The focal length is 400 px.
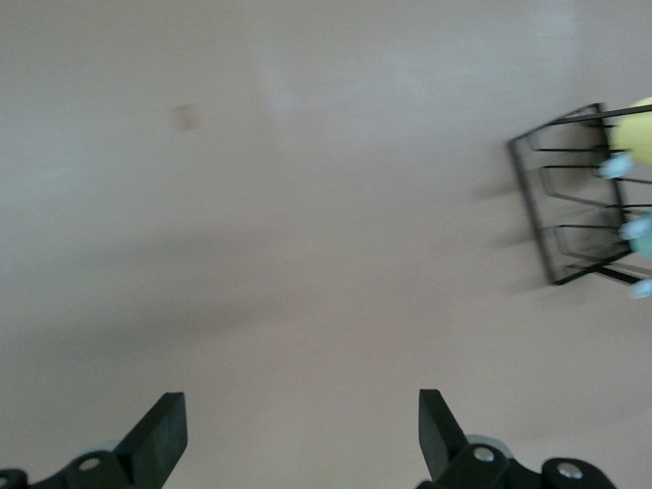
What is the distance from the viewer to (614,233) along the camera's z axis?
572 mm

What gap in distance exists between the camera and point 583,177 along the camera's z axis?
549mm

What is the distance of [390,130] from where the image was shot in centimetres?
50.9

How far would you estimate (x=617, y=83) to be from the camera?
1.721 ft

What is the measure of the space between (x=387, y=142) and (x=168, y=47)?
0.29m

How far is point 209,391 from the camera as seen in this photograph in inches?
22.13

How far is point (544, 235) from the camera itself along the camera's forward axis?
56.1 centimetres

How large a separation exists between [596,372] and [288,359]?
1.603ft

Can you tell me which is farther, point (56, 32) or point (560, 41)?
point (560, 41)

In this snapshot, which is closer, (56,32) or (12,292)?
(56,32)

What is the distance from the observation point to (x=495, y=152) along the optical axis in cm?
52.9

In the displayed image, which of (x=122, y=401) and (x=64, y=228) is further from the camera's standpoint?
(x=122, y=401)

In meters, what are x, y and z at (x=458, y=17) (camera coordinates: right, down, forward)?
(0.162, -0.288, 0.488)

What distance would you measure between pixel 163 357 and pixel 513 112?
0.58 metres

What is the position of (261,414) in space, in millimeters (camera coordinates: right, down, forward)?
(-100, 243, 578)

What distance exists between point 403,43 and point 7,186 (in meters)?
0.52

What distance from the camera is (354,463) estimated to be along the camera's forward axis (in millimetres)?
611

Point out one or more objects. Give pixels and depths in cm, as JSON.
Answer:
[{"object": "yellow cup", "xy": [637, 128], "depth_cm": 44.4}]
